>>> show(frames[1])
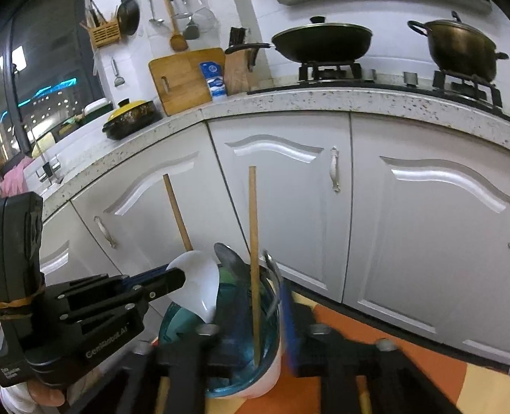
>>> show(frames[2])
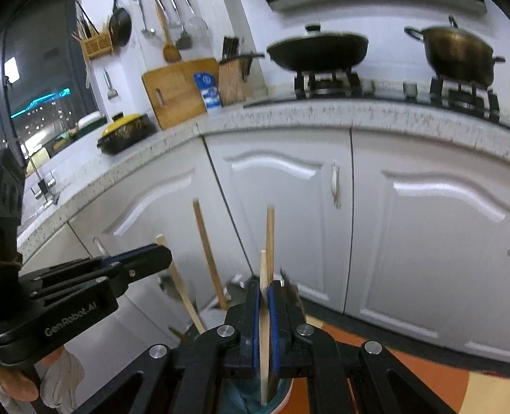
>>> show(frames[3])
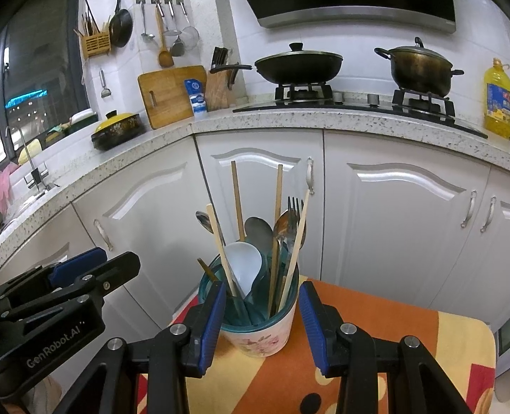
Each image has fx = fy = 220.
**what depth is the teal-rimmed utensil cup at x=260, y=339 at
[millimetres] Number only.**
208

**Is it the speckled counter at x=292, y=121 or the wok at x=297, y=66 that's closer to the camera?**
speckled counter

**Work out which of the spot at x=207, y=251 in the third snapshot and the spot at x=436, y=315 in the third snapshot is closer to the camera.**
spot at x=436, y=315 in the third snapshot

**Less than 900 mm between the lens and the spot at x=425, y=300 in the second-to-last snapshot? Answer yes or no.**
yes

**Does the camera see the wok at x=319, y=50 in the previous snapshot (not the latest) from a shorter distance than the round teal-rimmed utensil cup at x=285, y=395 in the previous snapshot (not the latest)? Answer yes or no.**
no

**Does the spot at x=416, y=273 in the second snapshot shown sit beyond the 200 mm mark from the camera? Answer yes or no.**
yes

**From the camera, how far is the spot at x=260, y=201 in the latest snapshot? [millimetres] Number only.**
735

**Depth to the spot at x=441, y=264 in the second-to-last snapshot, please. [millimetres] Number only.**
353

